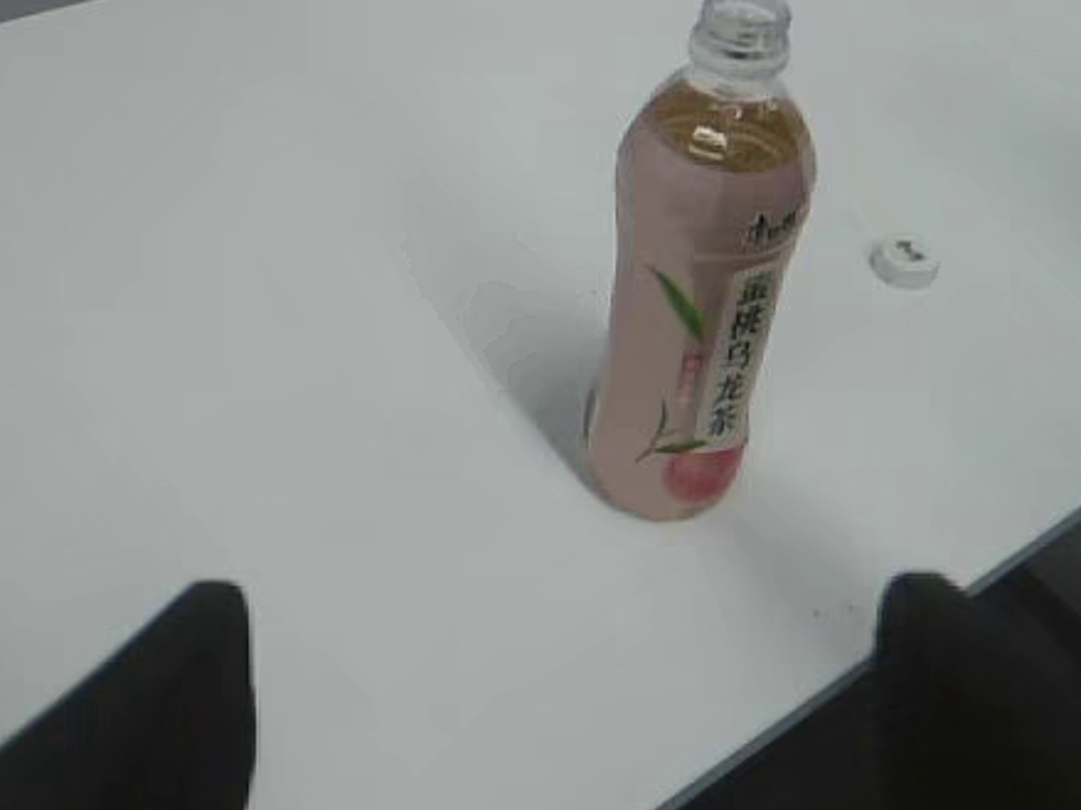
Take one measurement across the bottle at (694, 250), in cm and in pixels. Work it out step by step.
Real span ~ 5.2 cm
Opposite edges: (620, 242), (786, 262)
Span in pixels = sqrt((786 - 620)**2 + (262 - 242)**2) = 167 px
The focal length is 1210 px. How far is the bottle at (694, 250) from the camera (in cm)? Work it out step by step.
Depth = focal length * real span / span in pixels = 1210 * 5.2 / 167 = 37.7 cm
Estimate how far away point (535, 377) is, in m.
0.51
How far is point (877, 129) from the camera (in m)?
0.66
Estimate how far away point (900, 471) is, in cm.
48.4
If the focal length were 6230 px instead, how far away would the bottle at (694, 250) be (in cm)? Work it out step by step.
Depth = focal length * real span / span in pixels = 6230 * 5.2 / 167 = 194.0 cm
